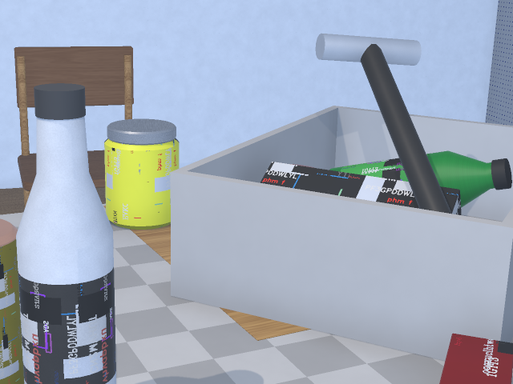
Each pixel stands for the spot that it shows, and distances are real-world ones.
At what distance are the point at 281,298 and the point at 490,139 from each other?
408 millimetres

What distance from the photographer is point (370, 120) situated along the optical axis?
1.058 meters

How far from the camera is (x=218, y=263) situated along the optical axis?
2.436 feet

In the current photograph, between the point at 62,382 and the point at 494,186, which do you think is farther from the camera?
the point at 494,186

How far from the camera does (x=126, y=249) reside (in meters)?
0.892

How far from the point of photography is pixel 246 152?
850 millimetres

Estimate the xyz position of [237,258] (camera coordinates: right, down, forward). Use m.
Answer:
(-0.017, 0.058, 0.732)

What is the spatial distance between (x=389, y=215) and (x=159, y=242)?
0.336 m

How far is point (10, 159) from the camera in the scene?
13.735 feet

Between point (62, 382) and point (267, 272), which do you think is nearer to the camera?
point (62, 382)

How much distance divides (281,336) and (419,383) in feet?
0.417

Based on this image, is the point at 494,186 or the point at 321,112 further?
the point at 321,112

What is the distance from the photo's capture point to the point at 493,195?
101.0 cm

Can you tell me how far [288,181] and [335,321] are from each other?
0.175 meters

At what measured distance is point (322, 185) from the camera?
2.659 ft

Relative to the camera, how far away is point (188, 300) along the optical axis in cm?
76.8

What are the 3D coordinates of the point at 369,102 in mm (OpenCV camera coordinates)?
(643, -510, 4728)
